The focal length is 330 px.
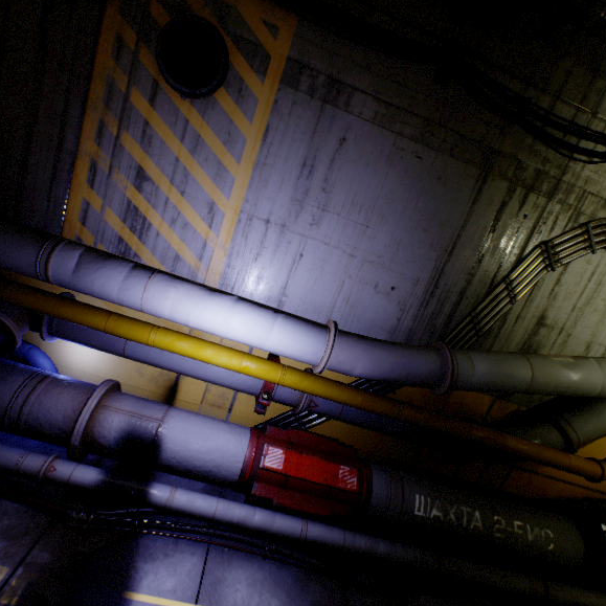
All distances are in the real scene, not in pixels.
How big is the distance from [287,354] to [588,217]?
467 centimetres

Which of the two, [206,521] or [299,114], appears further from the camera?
[299,114]

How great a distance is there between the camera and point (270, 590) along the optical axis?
3.19 meters

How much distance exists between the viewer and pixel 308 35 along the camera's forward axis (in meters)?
4.08

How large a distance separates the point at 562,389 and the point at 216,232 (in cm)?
471

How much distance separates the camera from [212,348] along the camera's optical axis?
3761mm

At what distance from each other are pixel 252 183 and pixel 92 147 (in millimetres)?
1995

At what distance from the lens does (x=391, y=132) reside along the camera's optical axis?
4.37 meters

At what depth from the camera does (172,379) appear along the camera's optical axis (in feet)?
16.1

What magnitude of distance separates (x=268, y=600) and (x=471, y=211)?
5.10 metres

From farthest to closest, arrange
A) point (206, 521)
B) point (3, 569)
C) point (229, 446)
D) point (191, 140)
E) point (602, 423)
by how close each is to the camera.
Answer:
point (602, 423), point (191, 140), point (229, 446), point (206, 521), point (3, 569)

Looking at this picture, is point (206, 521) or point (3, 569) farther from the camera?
point (206, 521)

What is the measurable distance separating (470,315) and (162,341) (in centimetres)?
419

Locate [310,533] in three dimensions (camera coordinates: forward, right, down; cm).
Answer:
(366, 8, 258)

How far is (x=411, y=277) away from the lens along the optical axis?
4810 mm

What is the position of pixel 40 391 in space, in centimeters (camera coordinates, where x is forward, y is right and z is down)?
(366, -292, 99)

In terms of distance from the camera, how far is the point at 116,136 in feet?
13.7

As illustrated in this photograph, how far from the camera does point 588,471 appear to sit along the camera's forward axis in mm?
4429

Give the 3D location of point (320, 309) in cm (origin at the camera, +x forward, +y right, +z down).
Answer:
(482, 25, 10)

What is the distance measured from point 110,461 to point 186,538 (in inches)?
54.8

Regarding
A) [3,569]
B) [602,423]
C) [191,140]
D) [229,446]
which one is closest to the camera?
[3,569]

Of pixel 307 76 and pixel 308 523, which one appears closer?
pixel 308 523

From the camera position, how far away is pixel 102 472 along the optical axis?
3.43 meters
